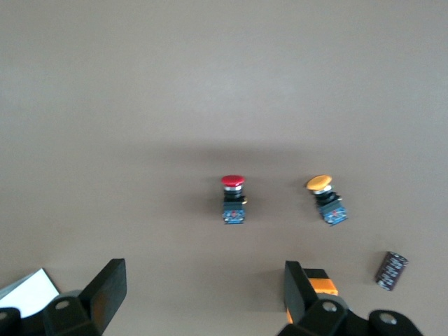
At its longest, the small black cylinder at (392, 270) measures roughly 6.4 cm.
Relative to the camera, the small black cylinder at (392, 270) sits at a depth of 46.4 cm.
